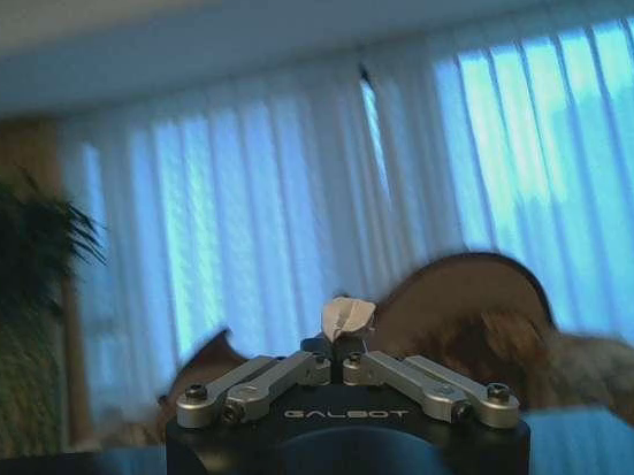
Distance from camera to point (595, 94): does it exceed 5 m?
No.
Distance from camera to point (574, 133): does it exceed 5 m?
No.
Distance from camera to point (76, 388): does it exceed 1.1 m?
Yes.
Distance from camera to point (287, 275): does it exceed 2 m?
Yes.
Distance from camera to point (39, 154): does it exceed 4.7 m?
No.
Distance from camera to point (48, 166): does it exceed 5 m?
No.
